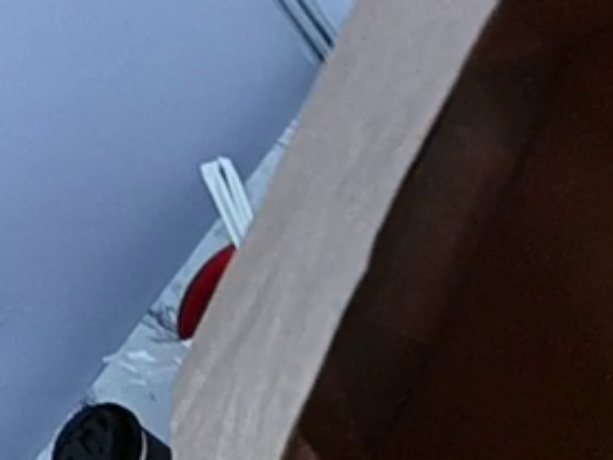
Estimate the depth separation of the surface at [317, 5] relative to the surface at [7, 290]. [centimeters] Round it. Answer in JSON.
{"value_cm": 14}
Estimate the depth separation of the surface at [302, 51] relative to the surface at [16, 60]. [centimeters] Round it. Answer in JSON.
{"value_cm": 24}
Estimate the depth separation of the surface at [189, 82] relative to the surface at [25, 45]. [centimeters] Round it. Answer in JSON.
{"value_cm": 14}
